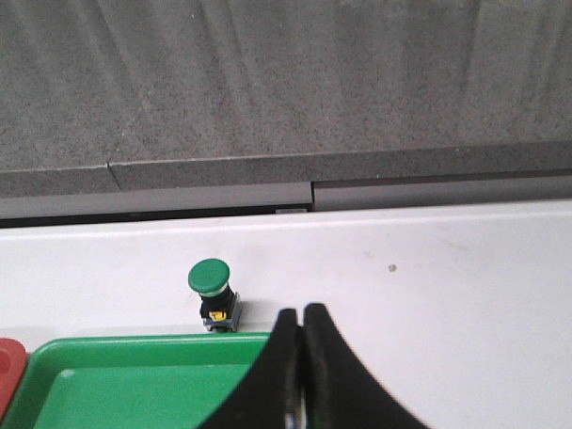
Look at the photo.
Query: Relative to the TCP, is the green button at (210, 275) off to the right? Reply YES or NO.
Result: NO
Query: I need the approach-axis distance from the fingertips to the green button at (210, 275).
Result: approx. 27.2 cm
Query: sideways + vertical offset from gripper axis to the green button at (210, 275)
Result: left 8.2 cm, down 12.5 cm
